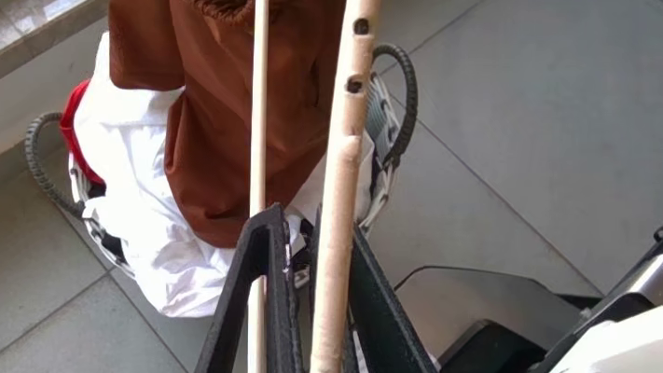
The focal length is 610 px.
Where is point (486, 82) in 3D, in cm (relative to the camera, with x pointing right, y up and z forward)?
(28.4, 19.1, 122.4)

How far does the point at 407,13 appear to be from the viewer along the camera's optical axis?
49.83 inches

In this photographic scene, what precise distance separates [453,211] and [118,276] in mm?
579

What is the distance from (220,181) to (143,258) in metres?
0.112

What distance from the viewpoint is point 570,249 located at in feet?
3.602

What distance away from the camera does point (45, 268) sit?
924 mm

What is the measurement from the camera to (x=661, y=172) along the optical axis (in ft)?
3.927

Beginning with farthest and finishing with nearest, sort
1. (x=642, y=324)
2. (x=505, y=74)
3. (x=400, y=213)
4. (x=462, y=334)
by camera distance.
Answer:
(x=505, y=74) → (x=400, y=213) → (x=462, y=334) → (x=642, y=324)

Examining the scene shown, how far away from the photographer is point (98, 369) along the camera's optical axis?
2.853 feet

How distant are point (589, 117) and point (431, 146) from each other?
31.4 centimetres

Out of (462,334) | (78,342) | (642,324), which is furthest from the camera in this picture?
(78,342)

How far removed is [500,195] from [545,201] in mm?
79

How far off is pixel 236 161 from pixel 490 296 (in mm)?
368

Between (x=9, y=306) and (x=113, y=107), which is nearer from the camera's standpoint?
(x=113, y=107)

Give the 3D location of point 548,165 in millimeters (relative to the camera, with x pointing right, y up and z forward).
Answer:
(383, 34, 1166)

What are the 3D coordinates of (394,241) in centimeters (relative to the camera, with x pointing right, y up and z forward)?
(10.3, -9.5, 105.0)

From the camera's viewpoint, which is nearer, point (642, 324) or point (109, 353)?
point (642, 324)

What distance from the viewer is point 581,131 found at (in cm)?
121.1

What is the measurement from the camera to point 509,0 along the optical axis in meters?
1.321

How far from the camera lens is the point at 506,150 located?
1.166 metres

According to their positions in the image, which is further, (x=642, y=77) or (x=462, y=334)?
(x=642, y=77)

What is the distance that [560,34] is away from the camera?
1303mm

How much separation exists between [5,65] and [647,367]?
79.7cm
